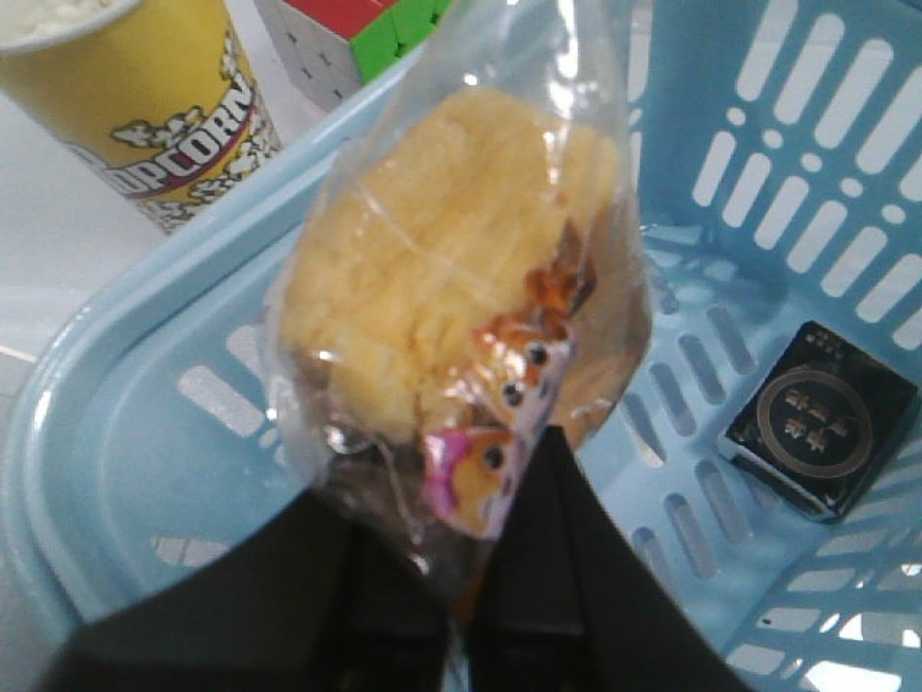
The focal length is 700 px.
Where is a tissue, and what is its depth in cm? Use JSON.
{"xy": [820, 418], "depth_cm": 30.9}
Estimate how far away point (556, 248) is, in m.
0.11
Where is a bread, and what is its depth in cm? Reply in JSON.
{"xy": [448, 303], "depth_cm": 9.2}
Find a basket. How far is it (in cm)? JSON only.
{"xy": [87, 434], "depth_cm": 19.0}
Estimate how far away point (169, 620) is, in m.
0.07
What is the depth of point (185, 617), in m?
0.07
